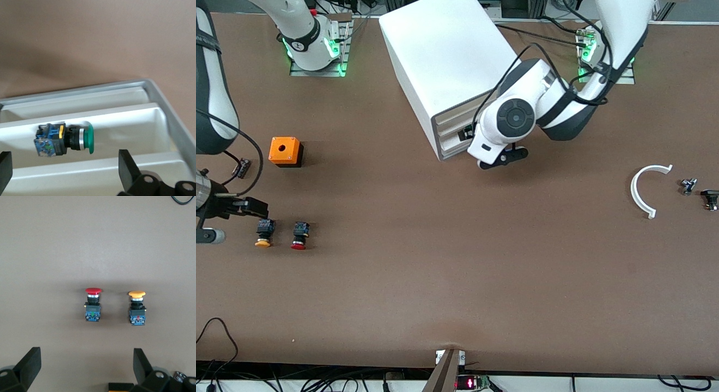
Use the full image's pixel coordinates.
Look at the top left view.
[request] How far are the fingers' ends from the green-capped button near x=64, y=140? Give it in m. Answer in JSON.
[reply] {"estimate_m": 0.075}
